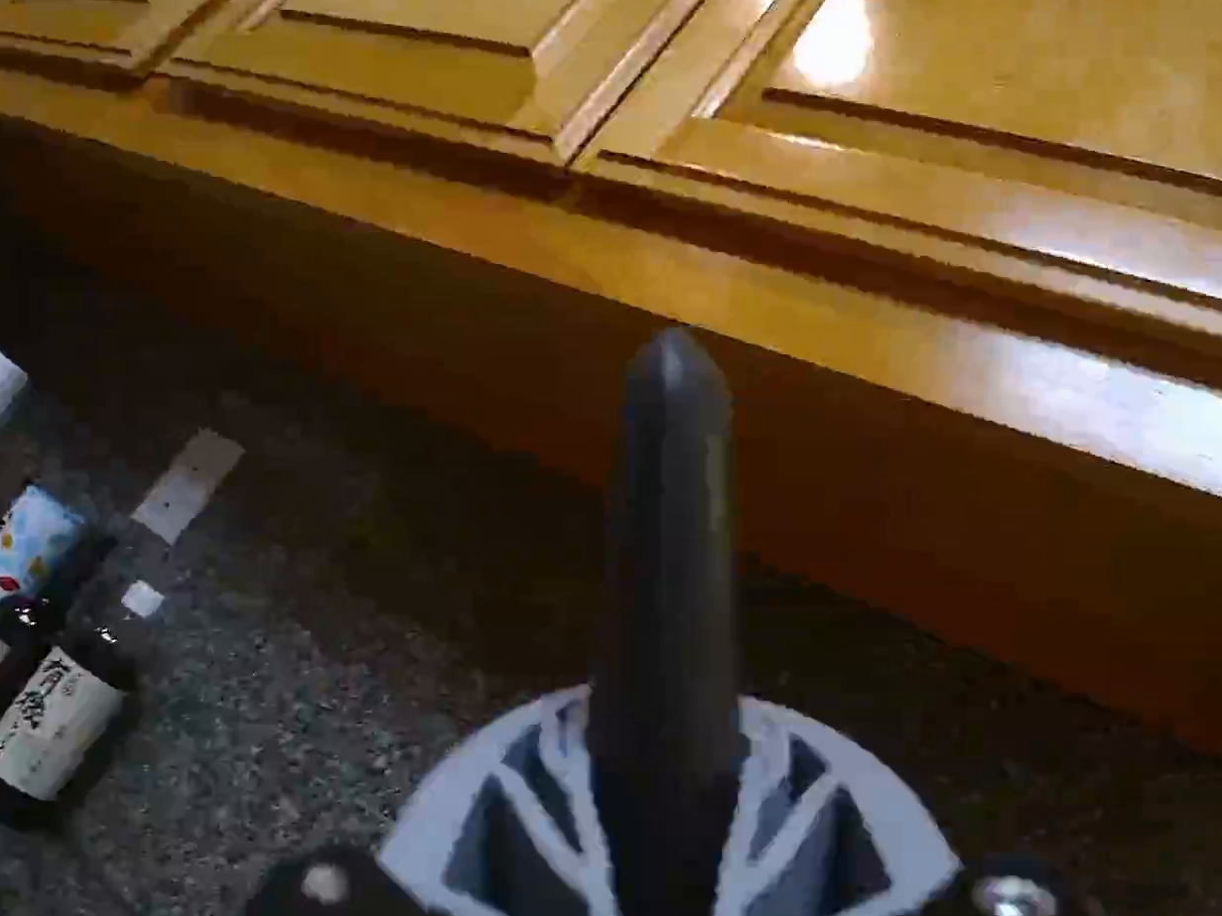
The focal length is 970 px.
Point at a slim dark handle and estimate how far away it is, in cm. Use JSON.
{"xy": [659, 728], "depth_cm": 10.0}
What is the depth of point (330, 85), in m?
0.63
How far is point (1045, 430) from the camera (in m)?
0.39
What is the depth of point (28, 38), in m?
0.83
